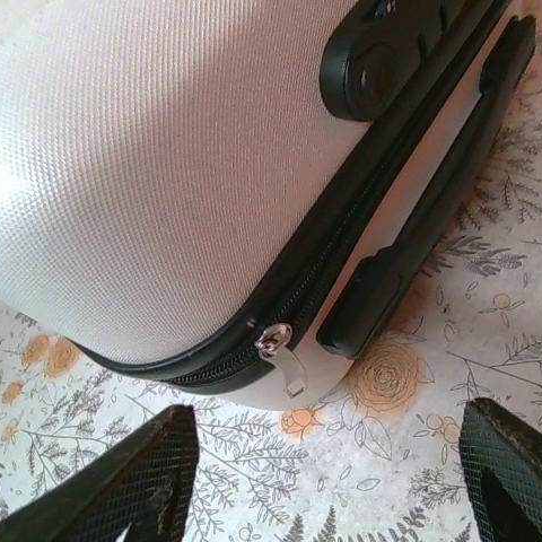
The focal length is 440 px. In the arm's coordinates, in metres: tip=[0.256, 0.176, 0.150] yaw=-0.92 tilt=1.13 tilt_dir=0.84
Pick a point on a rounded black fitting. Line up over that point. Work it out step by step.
Rounded black fitting: pixel (382, 55)
Going straight down, the gripper lands at: (442, 508)
Error right in the image: about 0.025 m (measured in the arm's xy plane; from this camera angle, the point appears left of the landing spot)
Error up in the image: about 0.113 m
Image right, in the arm's axes = (cos(yaw), sin(yaw)) = (cos(-0.92), sin(-0.92)) = (0.606, -0.796)
Image up, in the arm's axes = (-sin(yaw), cos(yaw)) = (0.796, 0.606)
Move = error right * image right + error up * image up = 0.025 * (0.606, -0.796) + 0.113 * (0.796, 0.606) = (0.105, 0.049) m
Target = tip + move = (0.256, 0.176) + (0.105, 0.049) = (0.361, 0.225) m
Length of the move = sqrt(0.105^2 + 0.049^2) = 0.116 m
Lined up to begin with (within 0.02 m)? 0.116 >= 0.02, so no
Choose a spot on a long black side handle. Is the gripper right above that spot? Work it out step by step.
Long black side handle: pixel (431, 203)
Going straight down, the gripper lands at: (442, 508)
Error right in the image: about 0.026 m (measured in the arm's xy plane; from this camera angle, the point appears left of the landing spot)
Error up in the image: about 0.127 m
Image right, in the arm's axes = (cos(yaw), sin(yaw)) = (cos(-0.92), sin(-0.92)) = (0.606, -0.796)
Image up, in the arm's axes = (-sin(yaw), cos(yaw)) = (0.796, 0.606)
Move = error right * image right + error up * image up = 0.026 * (0.606, -0.796) + 0.127 * (0.796, 0.606) = (0.117, 0.056) m
Target = tip + move = (0.256, 0.176) + (0.117, 0.056) = (0.373, 0.232) m
Length of the move = sqrt(0.117^2 + 0.056^2) = 0.130 m
Lined up (within 0.02 m)? 0.130 >= 0.02, so no
